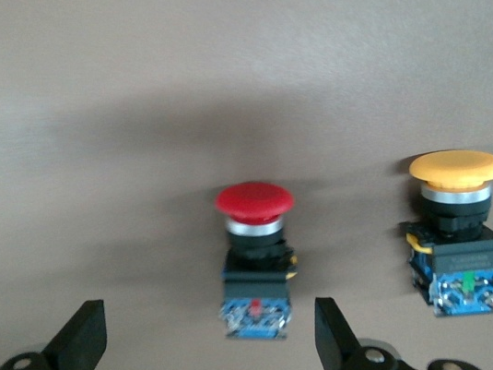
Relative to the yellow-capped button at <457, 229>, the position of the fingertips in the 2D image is lower.
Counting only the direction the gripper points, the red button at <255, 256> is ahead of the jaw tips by 1.5 centimetres.
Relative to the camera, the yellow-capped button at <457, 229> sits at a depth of 16.3 centimetres.
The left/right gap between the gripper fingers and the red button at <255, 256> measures 2.2 centimetres right.
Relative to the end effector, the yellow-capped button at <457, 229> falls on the right.
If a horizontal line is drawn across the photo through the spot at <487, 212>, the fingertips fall below it.
